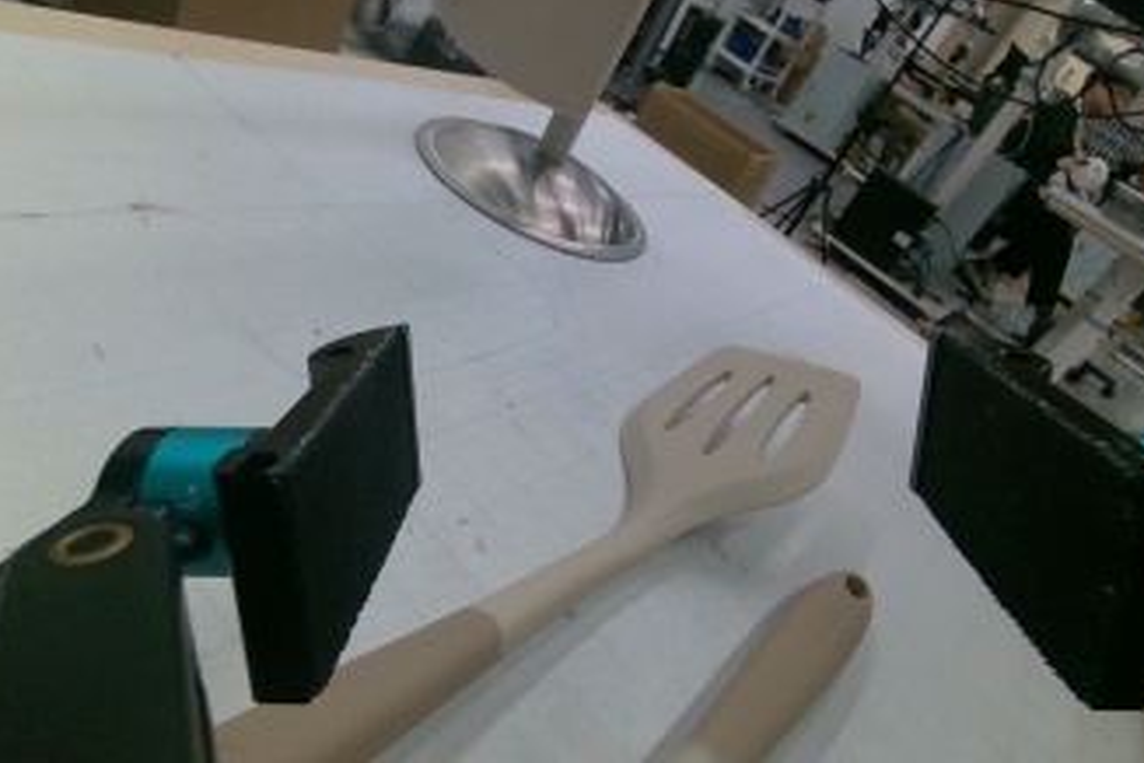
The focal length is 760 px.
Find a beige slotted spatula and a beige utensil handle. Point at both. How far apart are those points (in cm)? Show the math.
Beige slotted spatula: at (736, 435), depth ≈ 27.9 cm
Beige utensil handle: at (802, 649), depth ≈ 22.0 cm
Difference across the image ≈ 5.6 cm
Depth difference = 27.9 − 22.0 = 5.9 cm
Total distance = √(difference across the image² + depth difference²) = √(5.6² + 5.9²) = 8.1 cm
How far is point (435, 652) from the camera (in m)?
0.166
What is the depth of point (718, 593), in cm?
24.7
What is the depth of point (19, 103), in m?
0.274
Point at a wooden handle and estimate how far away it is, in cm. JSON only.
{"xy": [390, 687], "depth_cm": 15.5}
